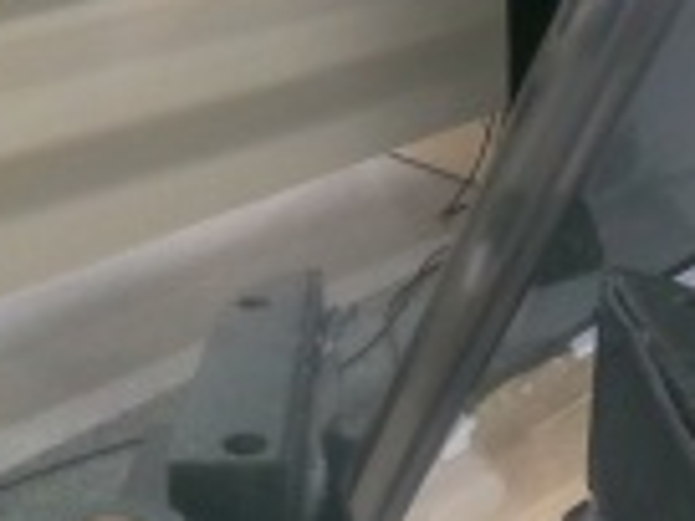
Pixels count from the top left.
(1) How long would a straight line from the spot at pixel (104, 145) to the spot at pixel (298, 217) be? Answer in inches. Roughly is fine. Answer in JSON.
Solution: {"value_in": 27}
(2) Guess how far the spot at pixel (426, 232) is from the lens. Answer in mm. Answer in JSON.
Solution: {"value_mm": 1999}
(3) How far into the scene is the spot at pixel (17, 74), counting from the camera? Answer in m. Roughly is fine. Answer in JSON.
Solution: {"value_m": 1.32}
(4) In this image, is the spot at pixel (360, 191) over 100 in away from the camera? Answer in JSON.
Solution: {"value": false}
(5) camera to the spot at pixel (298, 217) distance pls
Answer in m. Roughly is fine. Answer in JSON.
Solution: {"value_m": 2.06}
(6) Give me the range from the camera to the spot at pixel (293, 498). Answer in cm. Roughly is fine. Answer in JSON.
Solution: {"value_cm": 8}
